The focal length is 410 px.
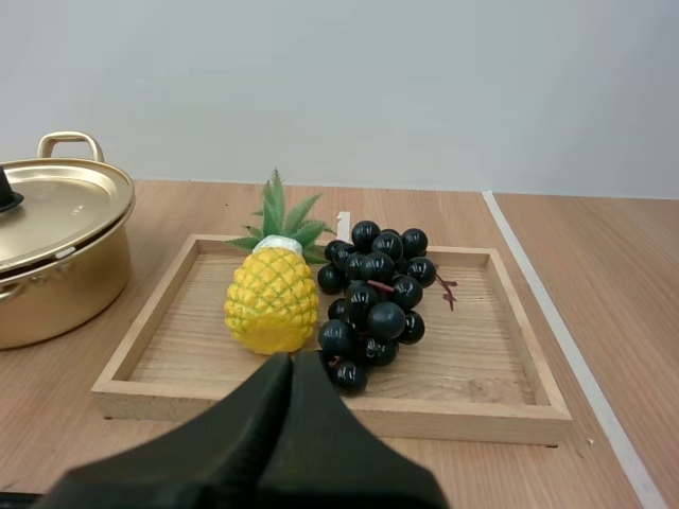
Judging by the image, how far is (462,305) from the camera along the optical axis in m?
0.31

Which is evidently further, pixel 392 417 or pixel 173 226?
pixel 173 226

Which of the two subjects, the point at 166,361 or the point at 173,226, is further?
the point at 173,226

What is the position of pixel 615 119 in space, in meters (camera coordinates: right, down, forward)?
(0.287, -0.147, 0.427)

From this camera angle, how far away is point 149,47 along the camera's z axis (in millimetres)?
404

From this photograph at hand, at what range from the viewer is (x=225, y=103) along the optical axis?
43.5 centimetres

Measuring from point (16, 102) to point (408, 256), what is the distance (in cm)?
46.1

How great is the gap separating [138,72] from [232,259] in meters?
0.23

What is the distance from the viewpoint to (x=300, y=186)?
0.48 metres

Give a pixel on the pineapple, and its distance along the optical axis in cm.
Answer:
(272,303), 23.4 cm

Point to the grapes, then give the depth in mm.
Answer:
(376,292), 241 mm

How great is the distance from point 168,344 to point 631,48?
0.48 metres

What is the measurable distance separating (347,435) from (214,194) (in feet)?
1.43

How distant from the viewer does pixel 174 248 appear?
1.237ft

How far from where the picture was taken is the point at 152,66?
415mm

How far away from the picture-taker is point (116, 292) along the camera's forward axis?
0.31m

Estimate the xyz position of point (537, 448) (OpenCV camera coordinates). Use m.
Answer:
(0.109, 0.106, 0.228)

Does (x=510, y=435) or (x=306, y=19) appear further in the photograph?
(x=306, y=19)

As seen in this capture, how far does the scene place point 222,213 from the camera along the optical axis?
1.409 ft
